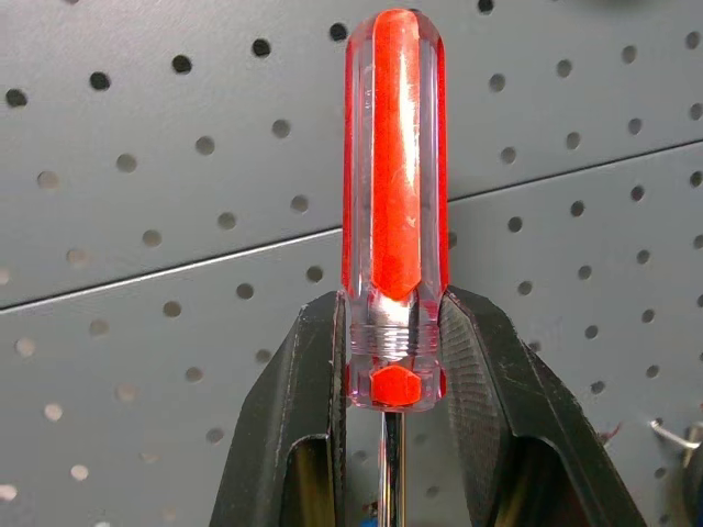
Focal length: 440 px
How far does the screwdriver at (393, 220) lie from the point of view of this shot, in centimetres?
9.7 cm.
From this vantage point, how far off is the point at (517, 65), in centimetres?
16.0 cm.
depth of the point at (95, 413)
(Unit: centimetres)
16.3 cm.
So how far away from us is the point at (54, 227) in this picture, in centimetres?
14.9 cm.
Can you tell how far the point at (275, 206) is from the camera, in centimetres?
15.7 cm.
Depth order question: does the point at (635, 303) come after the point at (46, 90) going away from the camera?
Yes.
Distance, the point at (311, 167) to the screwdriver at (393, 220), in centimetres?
6.9 cm.
